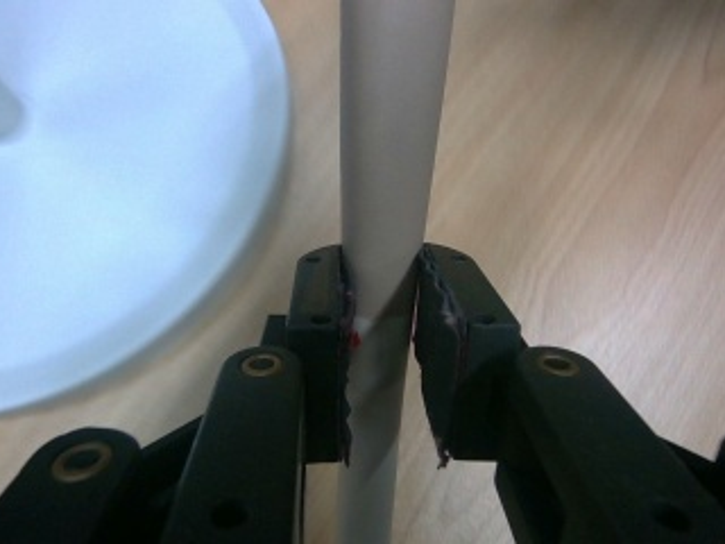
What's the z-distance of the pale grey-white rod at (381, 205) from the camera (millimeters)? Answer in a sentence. Relative to the camera, the pale grey-white rod at (381, 205) sits at a depth of 83 millimeters.
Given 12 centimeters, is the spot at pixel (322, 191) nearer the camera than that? No.
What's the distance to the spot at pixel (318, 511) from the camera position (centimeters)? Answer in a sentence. Measured from the camera, the spot at pixel (318, 511) is 14.4 centimeters away.
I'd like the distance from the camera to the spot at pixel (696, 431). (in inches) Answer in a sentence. From the lens, the spot at pixel (696, 431) is about 6.0 inches away.
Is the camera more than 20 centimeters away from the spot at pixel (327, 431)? No.
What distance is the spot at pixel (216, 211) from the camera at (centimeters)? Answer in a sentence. From where the picture was taken, the spot at pixel (216, 211) is about 16.2 centimeters away.
